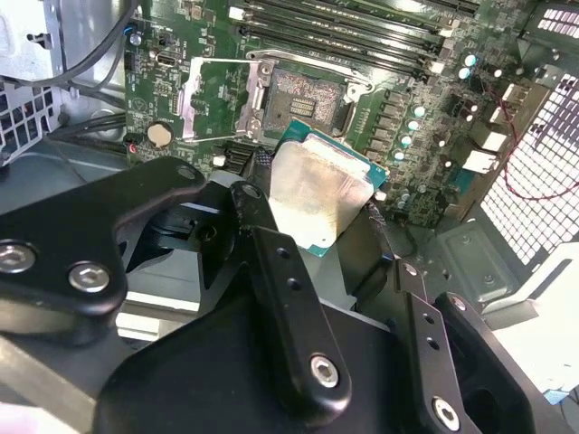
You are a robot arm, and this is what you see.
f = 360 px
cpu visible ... yes
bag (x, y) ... not in frame
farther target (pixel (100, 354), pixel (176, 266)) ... pixel (176, 266)
